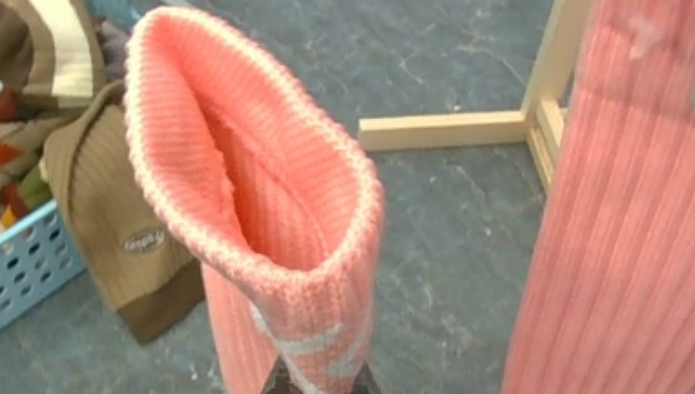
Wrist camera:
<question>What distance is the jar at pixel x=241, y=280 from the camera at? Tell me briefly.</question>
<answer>I don't see any jar in this image.</answer>
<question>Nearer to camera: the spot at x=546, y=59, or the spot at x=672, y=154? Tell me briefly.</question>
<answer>The spot at x=672, y=154, it seems.</answer>
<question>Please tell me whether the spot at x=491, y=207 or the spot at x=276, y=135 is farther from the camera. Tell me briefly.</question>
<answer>The spot at x=491, y=207 sits farther back.</answer>
